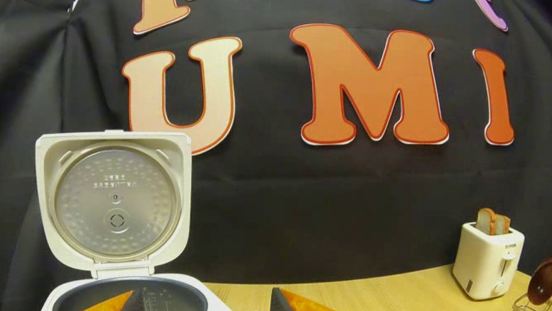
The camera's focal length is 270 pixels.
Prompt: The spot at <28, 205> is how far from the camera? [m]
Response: about 0.476 meters

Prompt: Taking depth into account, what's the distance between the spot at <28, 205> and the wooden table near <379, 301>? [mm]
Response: about 948 millimeters

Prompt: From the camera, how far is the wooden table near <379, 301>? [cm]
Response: about 49.1 centimeters

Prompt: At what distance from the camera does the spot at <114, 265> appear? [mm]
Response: about 337 millimeters

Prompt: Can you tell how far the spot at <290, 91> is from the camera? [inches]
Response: about 22.1 inches

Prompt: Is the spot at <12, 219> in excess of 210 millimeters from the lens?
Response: yes

